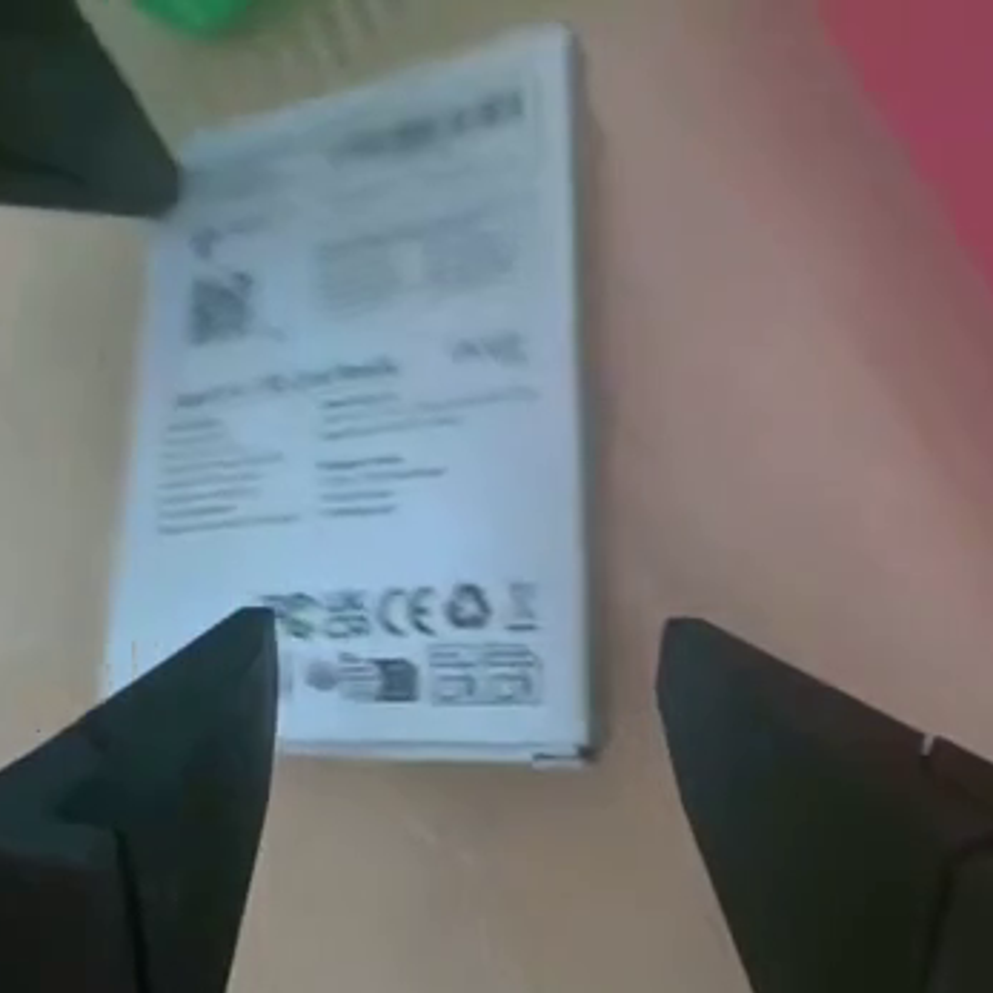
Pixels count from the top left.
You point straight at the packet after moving 1.8 cm to the left and 2.3 cm up.
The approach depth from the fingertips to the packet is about 5.4 cm.
